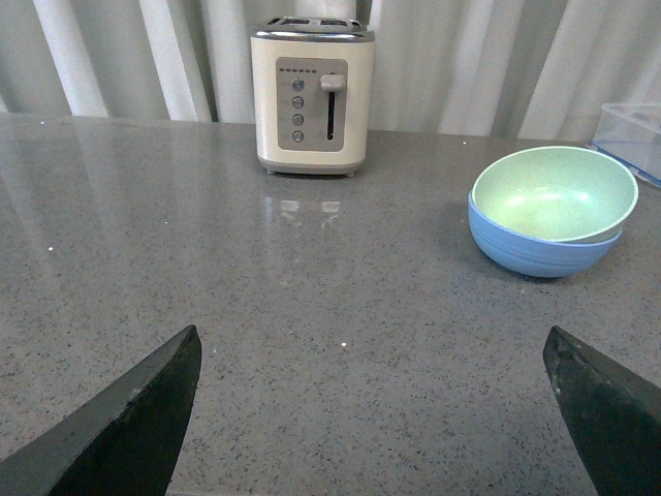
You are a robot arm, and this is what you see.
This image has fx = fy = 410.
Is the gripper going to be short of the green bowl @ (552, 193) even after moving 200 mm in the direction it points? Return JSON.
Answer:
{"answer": true}
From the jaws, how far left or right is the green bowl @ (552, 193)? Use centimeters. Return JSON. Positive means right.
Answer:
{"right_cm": 22.6}
